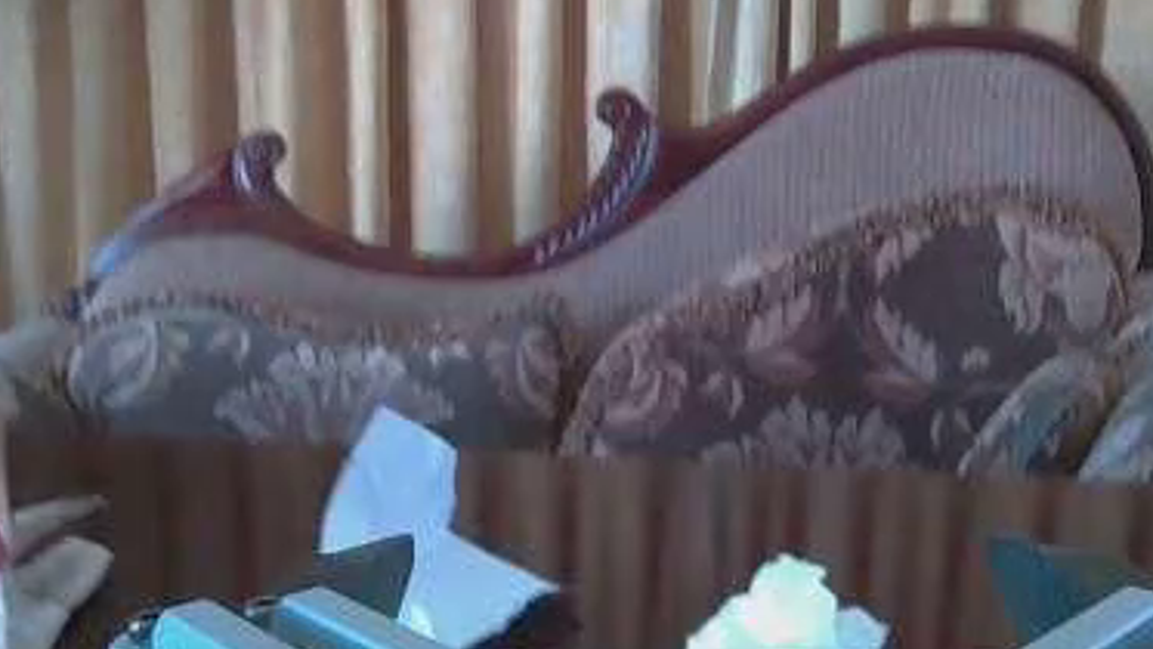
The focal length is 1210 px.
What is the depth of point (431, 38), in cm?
235.4
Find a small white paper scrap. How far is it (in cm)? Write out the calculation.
Pixel: (400, 474)
Opposite edges: (343, 463), (518, 611)
Size in the image = sqrt((518 - 343)^2 + (611 - 463)^2) = 229 px
Actual size: about 9.7 cm
Distance = focal length * actual size / size in the image = 1210 * 9.7 / 229 = 51.3 cm
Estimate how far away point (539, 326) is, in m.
1.691
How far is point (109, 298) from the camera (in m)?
1.855
